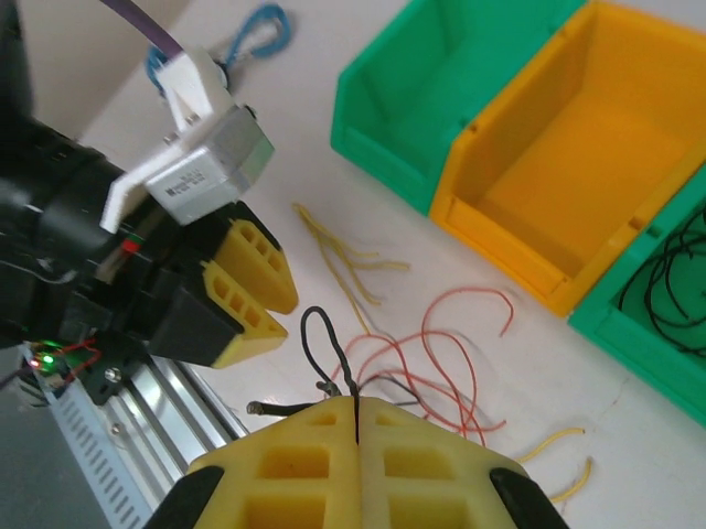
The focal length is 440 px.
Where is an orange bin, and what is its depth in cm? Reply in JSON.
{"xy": [567, 165], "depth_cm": 33.5}
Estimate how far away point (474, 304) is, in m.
0.331
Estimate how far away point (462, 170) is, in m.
0.301
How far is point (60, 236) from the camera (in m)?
0.196
